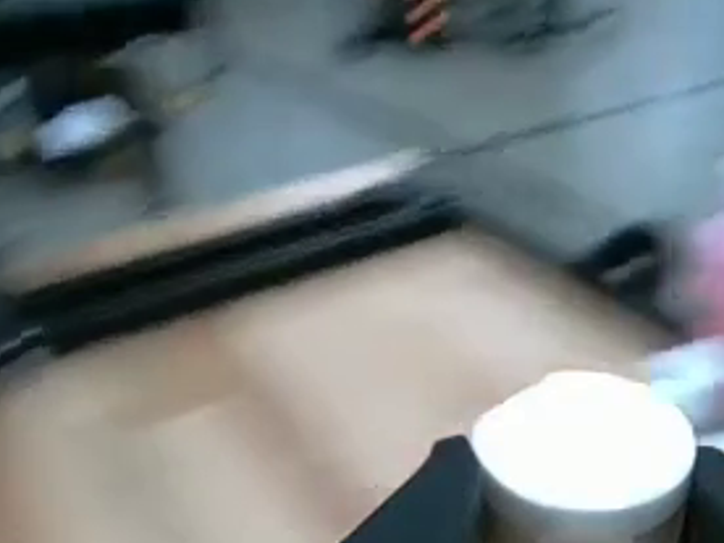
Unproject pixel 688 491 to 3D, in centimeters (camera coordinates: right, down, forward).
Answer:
(3.6, 2.4, 8.9)

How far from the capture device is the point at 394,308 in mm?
551

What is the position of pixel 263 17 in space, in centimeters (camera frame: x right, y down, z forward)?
(-57.9, -158.0, 565.4)

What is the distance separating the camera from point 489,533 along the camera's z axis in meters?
0.096

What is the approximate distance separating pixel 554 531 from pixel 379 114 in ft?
12.315

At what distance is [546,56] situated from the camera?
4.339 metres

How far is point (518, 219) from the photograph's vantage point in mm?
612

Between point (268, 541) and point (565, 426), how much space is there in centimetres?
30.2

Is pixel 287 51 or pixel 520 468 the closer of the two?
pixel 520 468

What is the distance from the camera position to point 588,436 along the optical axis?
0.316 ft

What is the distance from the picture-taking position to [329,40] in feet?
16.572

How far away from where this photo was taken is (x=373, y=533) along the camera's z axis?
0.078 m

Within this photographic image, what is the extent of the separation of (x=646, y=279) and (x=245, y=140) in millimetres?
3223

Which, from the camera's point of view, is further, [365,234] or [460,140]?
[460,140]

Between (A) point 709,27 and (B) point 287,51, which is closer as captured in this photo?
(A) point 709,27

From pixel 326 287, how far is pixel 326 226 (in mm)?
71

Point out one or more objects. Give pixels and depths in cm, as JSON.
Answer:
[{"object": "white cap", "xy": [581, 449], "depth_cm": 9.4}]

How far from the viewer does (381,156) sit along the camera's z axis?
329.3cm
